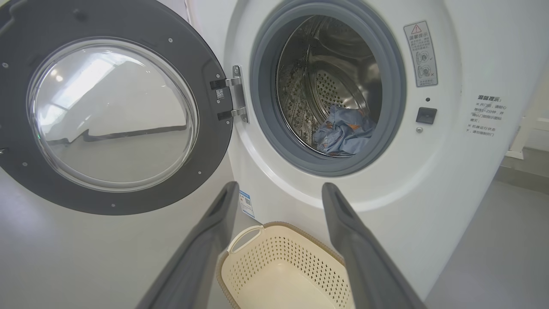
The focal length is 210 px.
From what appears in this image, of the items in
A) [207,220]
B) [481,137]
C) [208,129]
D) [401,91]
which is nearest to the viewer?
[207,220]

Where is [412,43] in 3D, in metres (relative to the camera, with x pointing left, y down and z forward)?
(-0.180, -0.165, 0.266)

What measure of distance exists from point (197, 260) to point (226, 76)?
524mm

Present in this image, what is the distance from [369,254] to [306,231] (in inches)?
20.94

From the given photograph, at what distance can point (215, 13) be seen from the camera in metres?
0.447

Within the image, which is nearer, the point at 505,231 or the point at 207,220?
the point at 207,220

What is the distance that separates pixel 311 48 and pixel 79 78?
650mm

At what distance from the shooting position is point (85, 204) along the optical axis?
44.9cm

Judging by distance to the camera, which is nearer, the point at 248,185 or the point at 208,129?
the point at 208,129

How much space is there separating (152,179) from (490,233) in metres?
1.016

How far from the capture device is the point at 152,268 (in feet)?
2.139

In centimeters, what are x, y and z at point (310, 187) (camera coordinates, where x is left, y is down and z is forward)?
(-8.9, 4.0, 51.4)

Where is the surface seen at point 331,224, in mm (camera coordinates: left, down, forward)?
(-25, 23, 89)

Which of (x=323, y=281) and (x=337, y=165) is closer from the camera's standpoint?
(x=337, y=165)

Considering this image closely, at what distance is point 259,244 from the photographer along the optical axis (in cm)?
58.0

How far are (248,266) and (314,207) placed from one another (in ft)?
0.810

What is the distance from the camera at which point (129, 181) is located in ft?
1.545

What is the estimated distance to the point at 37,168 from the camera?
1.251 ft

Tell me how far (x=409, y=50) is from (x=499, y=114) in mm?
130

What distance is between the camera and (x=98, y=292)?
59.8 cm

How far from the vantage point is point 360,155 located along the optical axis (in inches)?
15.15

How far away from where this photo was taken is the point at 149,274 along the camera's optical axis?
63.7 centimetres

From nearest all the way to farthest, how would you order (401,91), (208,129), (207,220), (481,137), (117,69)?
1. (207,220)
2. (481,137)
3. (401,91)
4. (117,69)
5. (208,129)
